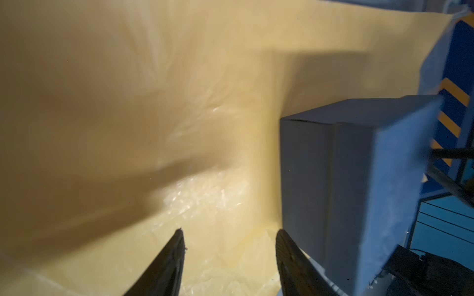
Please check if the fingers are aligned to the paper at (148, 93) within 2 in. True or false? false
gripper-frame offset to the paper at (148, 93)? left by 1.9 in, then up by 2.8 in, then forward by 1.4 in
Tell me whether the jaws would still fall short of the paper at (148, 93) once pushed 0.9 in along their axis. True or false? true
